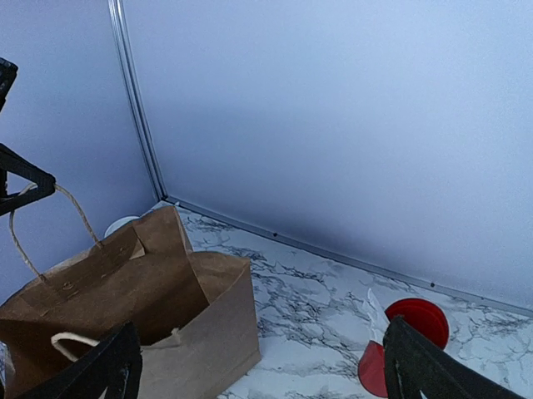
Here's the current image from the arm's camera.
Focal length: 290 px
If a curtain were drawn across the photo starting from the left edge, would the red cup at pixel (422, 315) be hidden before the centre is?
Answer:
no
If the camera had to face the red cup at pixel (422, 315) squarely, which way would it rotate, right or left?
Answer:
right
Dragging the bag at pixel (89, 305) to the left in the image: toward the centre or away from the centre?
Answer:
away from the centre
